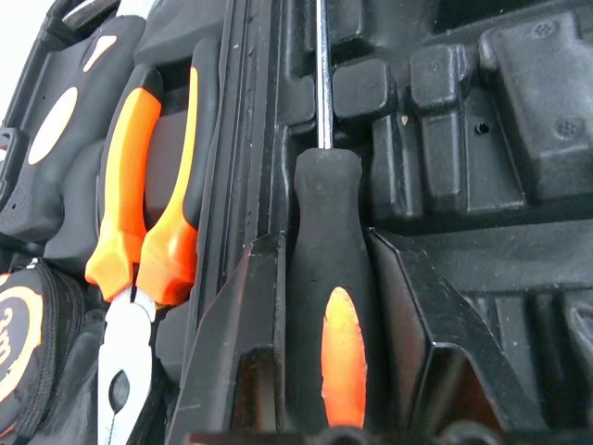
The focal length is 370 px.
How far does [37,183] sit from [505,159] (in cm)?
16.4

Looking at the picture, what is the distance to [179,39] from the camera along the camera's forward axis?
0.478 ft

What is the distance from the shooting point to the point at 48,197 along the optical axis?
141 millimetres

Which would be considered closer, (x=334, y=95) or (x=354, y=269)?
(x=354, y=269)

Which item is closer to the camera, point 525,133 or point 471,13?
point 525,133

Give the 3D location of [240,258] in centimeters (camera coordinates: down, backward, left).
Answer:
(0.9, -9.7, 1.5)

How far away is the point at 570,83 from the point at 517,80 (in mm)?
11

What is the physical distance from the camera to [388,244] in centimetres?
8.3

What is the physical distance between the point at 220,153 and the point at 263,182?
0.019m

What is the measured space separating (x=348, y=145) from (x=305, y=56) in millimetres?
38

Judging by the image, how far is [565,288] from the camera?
0.269 ft

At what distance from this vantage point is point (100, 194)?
0.131 meters

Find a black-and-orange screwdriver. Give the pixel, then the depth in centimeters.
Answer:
[327,278], 7.9 centimeters

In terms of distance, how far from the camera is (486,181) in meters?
0.092

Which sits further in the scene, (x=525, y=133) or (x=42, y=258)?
(x=42, y=258)

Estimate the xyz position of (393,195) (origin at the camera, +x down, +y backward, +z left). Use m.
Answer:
(-0.007, -0.093, -0.025)

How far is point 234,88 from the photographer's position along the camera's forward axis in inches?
4.67

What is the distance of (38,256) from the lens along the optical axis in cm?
14.7
